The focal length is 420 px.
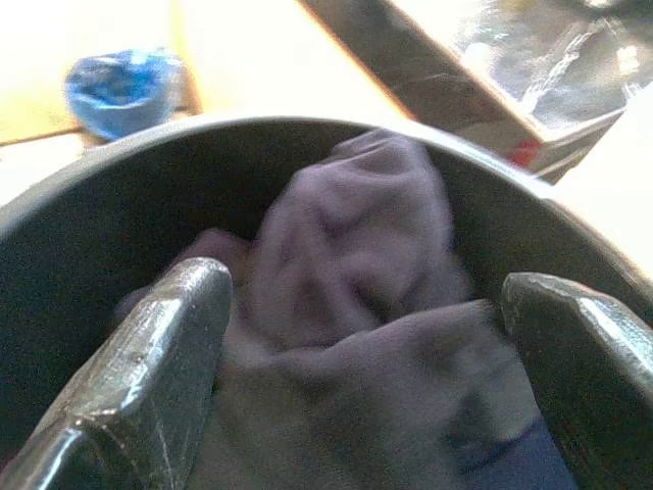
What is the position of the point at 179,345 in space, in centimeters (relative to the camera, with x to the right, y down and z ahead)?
(-2.5, 1.7, 6.8)

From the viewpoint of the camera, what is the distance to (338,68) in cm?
51.0

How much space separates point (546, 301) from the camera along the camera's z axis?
0.082 metres

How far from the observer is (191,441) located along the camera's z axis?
0.073 m

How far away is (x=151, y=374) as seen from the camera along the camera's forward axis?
6.1 cm

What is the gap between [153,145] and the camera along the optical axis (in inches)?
6.86

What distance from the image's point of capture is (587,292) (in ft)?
0.259

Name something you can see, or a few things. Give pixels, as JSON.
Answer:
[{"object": "dark crumpled clothes", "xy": [348, 265]}]

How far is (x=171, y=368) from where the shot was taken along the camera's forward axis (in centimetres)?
6.5

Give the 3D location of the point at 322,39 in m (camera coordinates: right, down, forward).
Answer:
(-0.009, -0.255, 0.516)

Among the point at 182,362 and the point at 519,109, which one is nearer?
the point at 182,362

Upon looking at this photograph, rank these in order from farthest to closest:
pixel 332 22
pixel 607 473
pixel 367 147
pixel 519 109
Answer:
1. pixel 332 22
2. pixel 519 109
3. pixel 367 147
4. pixel 607 473

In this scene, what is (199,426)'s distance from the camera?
7.7 centimetres

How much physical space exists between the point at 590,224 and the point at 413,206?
0.265 ft

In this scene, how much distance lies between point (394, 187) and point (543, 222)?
7.5cm

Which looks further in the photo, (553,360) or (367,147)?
(367,147)

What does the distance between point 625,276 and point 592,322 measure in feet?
0.422

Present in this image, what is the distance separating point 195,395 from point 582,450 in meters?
0.069
